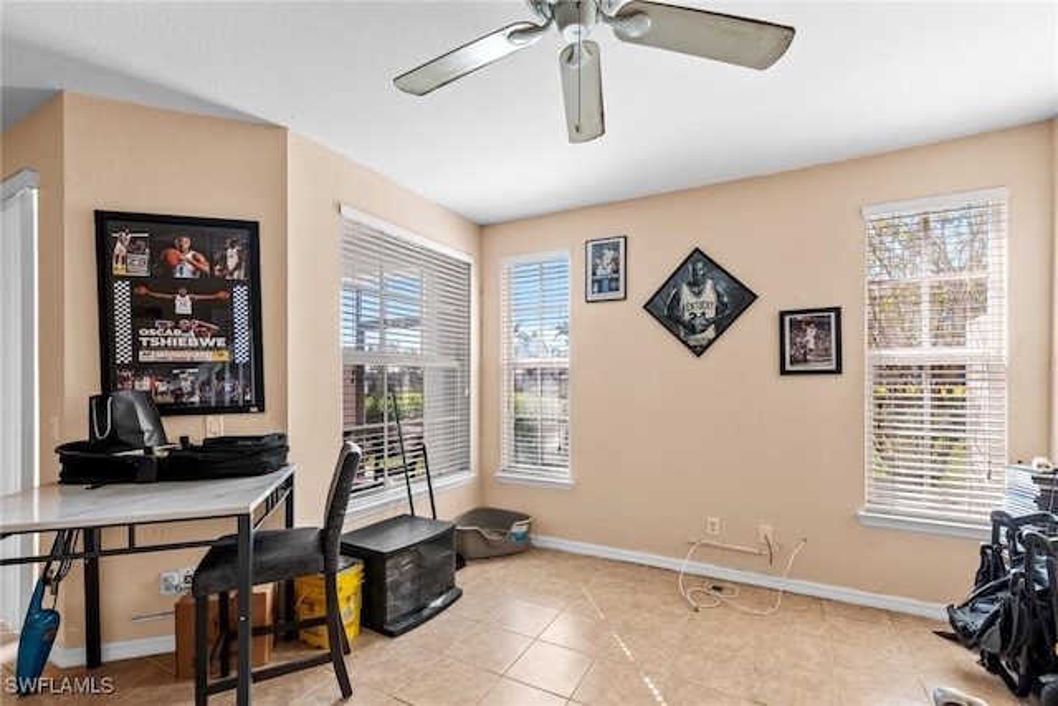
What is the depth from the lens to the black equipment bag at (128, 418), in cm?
200.8
